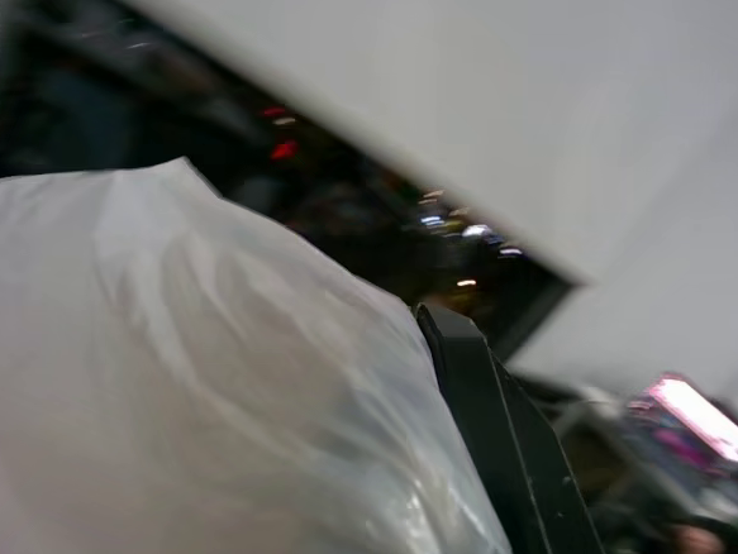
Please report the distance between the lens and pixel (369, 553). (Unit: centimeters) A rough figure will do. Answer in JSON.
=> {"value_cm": 8}
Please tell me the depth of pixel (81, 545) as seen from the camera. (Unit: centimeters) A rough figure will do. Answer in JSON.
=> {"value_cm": 10}
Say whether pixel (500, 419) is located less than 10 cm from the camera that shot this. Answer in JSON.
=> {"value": true}
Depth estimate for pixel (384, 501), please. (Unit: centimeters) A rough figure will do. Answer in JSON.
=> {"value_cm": 8}
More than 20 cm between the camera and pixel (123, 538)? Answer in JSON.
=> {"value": false}
